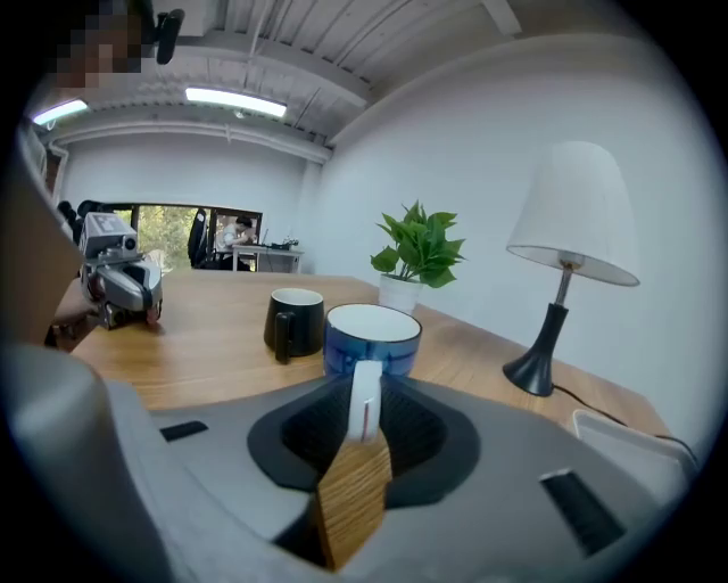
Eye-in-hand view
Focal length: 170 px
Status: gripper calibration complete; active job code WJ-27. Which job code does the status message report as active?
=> Job code WJ-27
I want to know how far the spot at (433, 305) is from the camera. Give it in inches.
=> About 40.6 in
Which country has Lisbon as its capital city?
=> Lisbon is the capital of Portugal.
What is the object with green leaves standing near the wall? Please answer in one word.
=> Plant
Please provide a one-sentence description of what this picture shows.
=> A gripper-mounted camera views a wooden table holding two mugs, a potted plant and a lamp, with a second gripper on the left and a person seated at a desk in the background.
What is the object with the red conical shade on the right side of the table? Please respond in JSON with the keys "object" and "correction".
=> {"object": "table lamp", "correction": "The shade is white, not red."}
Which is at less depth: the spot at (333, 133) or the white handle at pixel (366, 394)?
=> The white handle at pixel (366, 394)
